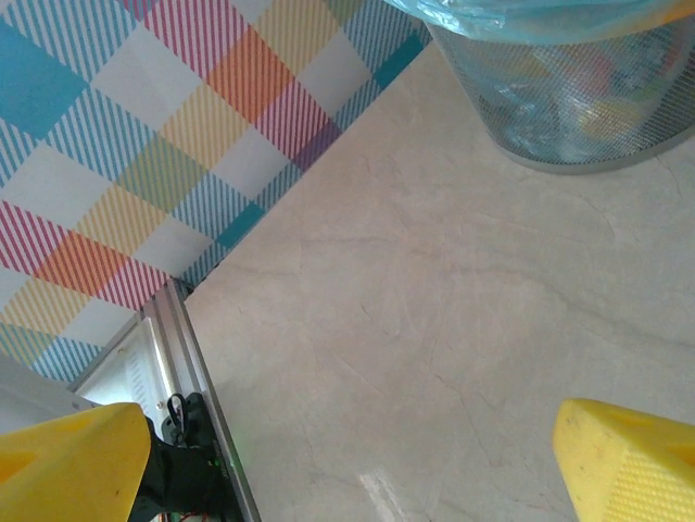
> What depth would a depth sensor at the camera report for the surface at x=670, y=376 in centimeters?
roughly 29.2 centimeters
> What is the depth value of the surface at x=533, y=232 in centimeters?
roughly 38.6 centimeters
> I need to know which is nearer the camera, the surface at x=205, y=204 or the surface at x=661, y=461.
the surface at x=661, y=461
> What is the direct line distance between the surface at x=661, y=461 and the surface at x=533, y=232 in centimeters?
roughly 35.0 centimeters
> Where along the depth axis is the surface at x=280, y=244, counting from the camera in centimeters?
roughly 56.6 centimeters
